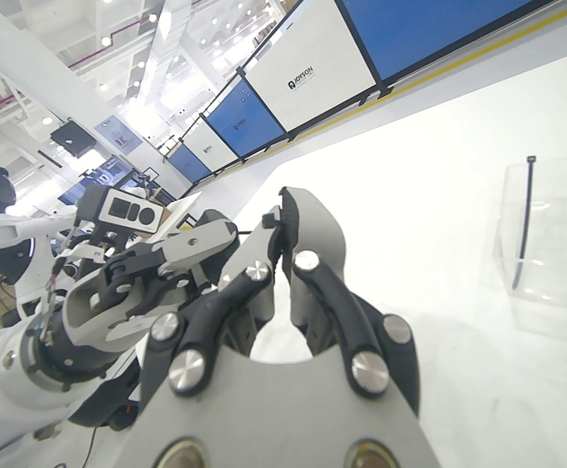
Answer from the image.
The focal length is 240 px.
The camera is separated from pixel 476,223 by 20.7 cm.
The camera is separated from pixel 317,88 by 227.5 cm.
The camera is separated from pixel 465,324 by 17.4 cm.
The camera is separated from pixel 42,175 by 398.1 cm.
The camera is separated from pixel 500,181 by 21.4 cm.
The camera is separated from pixel 422,149 by 31.4 cm.
